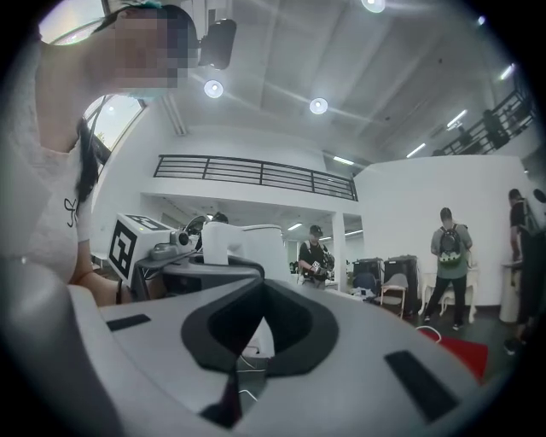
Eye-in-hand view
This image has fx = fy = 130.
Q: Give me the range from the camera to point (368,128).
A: Around 3129 mm.
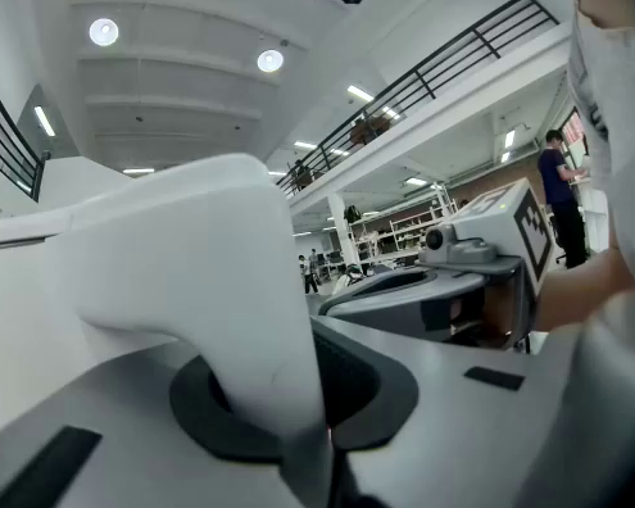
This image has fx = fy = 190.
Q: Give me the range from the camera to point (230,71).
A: Around 2822 mm.
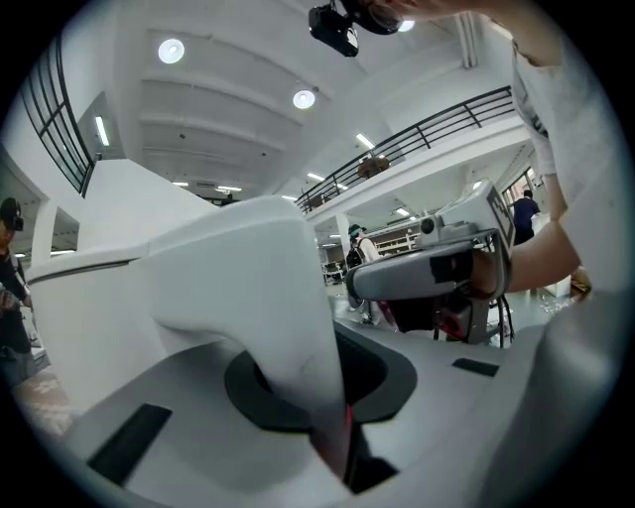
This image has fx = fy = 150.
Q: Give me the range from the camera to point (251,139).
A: Around 3695 mm.
